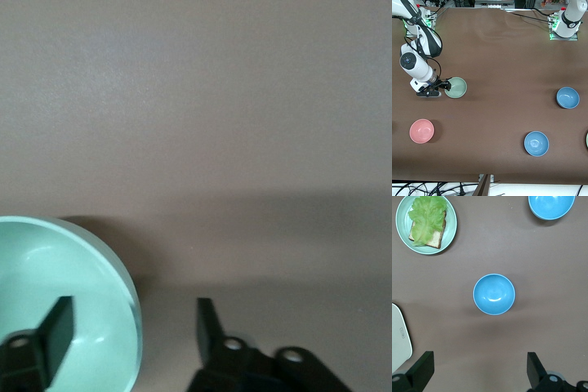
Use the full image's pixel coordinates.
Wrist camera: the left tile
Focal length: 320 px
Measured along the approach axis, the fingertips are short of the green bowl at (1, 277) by 2 inches.
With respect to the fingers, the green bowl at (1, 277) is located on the left.
